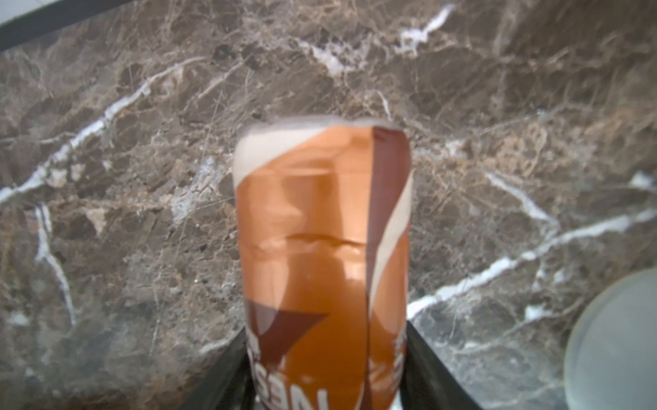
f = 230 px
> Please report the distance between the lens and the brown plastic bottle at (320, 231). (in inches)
2.1 inches
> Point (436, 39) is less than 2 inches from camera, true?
No
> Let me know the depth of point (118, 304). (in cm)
13.2 centimeters
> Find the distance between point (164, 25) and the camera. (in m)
0.127 meters
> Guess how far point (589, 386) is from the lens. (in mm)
97 millimeters
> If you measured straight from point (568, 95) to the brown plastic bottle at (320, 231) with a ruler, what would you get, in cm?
13.4 centimeters
